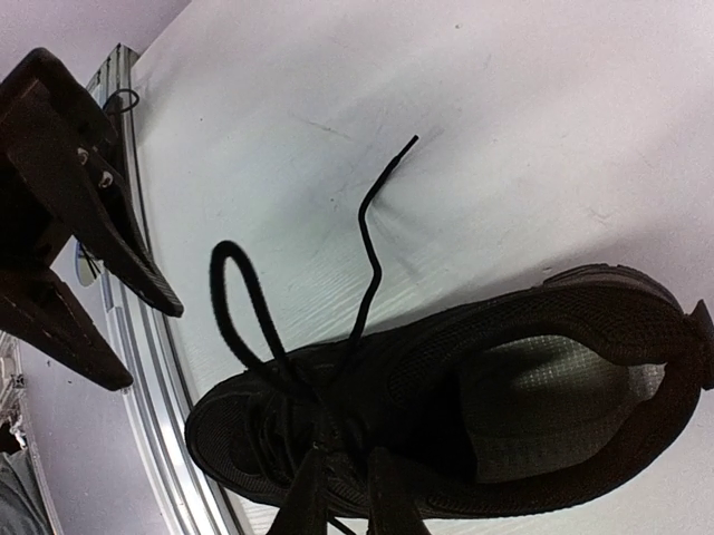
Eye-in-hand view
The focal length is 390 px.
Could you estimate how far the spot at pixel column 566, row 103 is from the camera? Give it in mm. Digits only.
185
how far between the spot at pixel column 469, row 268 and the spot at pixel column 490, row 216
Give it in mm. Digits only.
31
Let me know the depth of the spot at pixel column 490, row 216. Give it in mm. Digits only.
201
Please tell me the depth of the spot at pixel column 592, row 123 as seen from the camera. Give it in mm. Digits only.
177
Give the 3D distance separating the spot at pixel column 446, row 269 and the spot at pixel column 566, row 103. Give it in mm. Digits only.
123
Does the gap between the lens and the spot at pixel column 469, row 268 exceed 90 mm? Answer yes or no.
yes
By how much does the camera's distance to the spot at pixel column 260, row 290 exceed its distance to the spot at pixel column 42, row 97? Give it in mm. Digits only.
175
